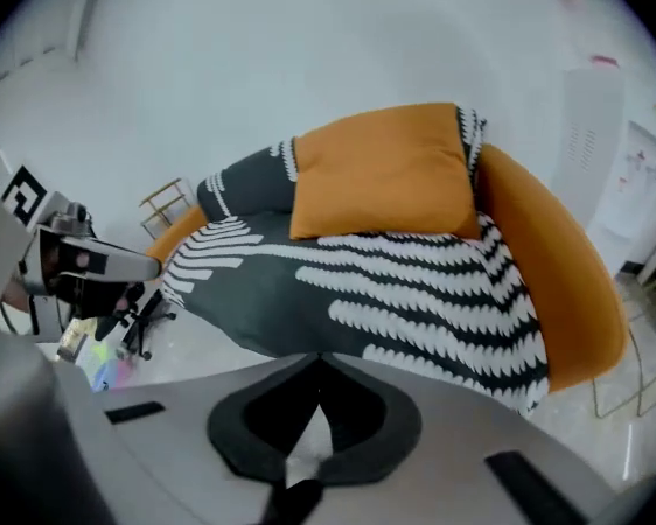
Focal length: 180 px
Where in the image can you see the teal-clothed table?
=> not in view
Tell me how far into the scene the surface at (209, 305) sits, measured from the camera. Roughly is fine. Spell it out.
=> twenty inches
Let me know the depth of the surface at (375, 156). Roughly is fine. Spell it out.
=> fifteen inches
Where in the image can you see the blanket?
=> (395, 279)
